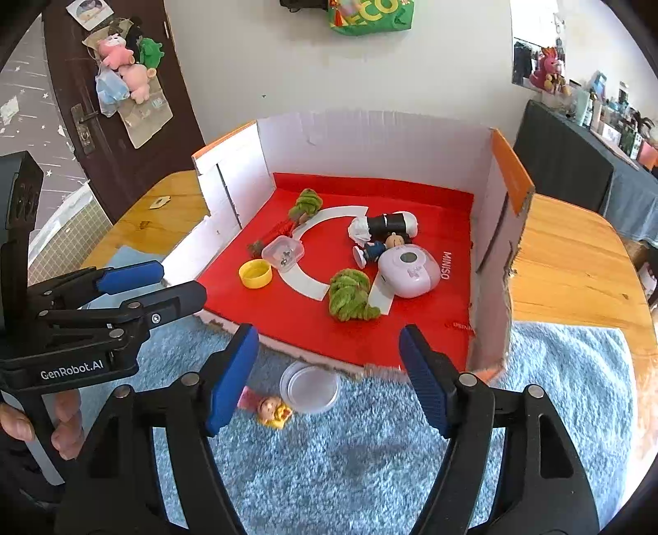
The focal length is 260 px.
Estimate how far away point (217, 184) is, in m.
0.254
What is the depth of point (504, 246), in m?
0.148
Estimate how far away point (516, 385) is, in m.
0.130
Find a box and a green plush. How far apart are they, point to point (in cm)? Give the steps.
Box: pixel (428, 164), depth ≈ 24.2 cm
Green plush: pixel (350, 284), depth ≈ 18.2 cm
Offset across the image ≈ 15.2 cm
Depth offset = 24.2 - 18.2 = 6.0 cm
Total distance = √(offset across the image² + depth offset²) = √(15.2² + 6.0²) = 16.3 cm
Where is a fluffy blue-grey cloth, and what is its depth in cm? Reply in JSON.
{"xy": [357, 467], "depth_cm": 12.1}
